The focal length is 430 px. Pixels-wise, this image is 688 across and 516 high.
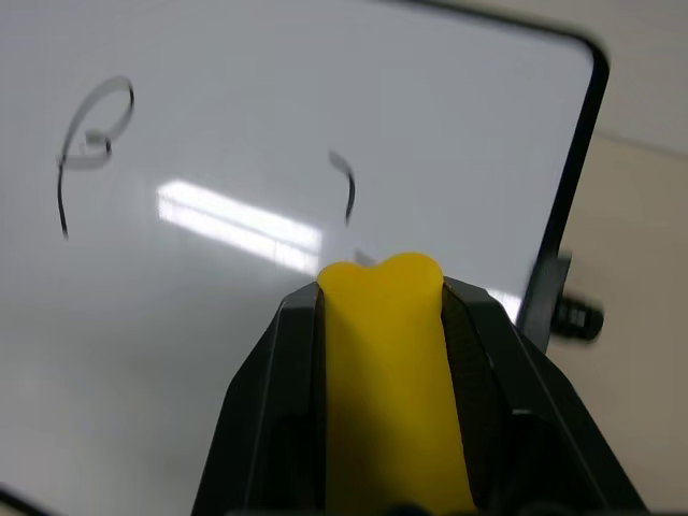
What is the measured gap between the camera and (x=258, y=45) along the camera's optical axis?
161 millimetres

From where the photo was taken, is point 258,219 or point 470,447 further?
point 258,219

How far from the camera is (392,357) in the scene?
90 millimetres

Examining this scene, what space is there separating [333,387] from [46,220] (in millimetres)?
134

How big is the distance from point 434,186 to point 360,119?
0.120 feet

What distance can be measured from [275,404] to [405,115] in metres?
0.121

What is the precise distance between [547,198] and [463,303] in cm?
7.6

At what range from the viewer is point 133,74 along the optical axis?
163 millimetres

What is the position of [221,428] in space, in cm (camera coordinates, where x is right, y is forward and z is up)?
(-1.7, 6.2, -2.5)

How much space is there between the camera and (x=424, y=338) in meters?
0.090

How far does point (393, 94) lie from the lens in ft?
0.508

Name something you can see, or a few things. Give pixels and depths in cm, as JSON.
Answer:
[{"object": "drawings", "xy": [350, 190], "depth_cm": 15.0}, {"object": "eraser", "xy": [389, 376], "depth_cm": 8.9}]

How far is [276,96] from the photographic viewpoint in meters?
0.157

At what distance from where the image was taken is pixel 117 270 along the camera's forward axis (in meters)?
0.151

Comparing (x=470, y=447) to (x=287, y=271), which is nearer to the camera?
(x=470, y=447)

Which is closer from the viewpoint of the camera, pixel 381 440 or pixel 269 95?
pixel 381 440

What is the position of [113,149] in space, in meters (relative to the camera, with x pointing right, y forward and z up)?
(-0.085, 0.158, 0.041)

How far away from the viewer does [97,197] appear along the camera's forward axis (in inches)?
6.15
